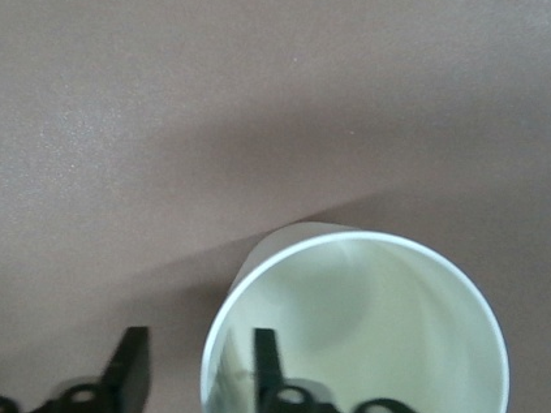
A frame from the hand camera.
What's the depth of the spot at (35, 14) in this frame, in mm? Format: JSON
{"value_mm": 189}
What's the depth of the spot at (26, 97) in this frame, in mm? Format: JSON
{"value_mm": 192}
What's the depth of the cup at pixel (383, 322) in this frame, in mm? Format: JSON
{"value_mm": 201}
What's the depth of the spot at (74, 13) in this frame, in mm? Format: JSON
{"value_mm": 190}
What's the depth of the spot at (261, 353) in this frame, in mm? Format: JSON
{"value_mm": 146}
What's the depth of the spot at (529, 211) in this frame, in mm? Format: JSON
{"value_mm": 215}
